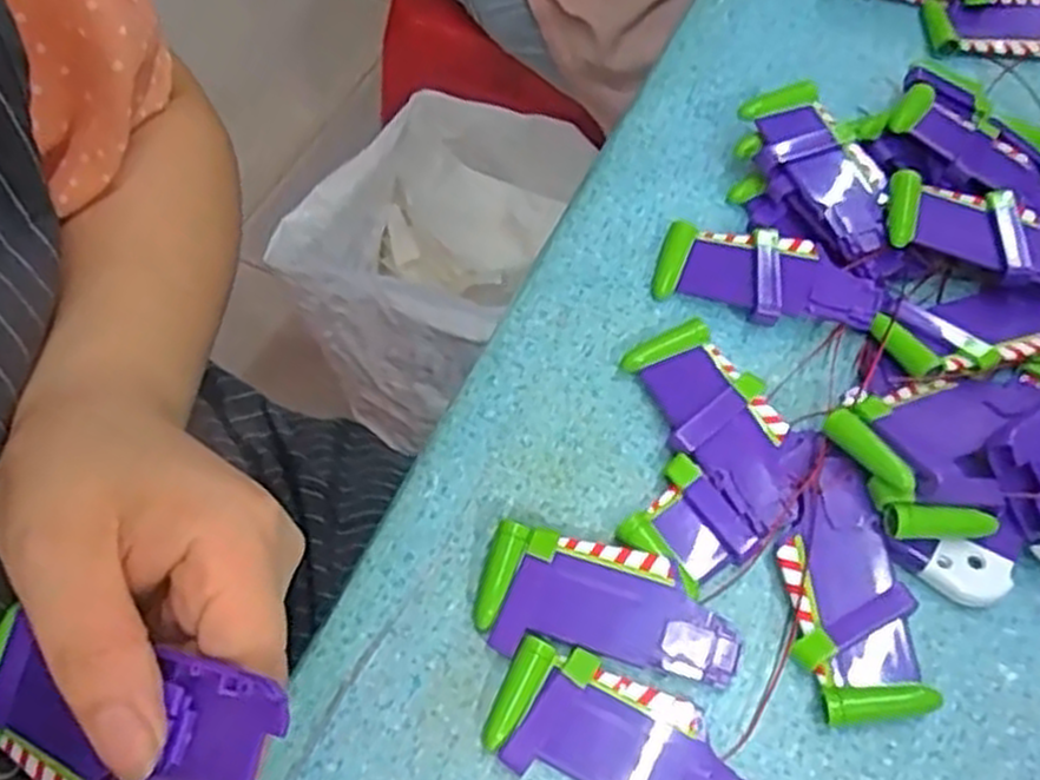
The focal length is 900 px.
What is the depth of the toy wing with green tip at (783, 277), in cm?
38.0
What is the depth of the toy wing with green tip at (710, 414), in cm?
35.0
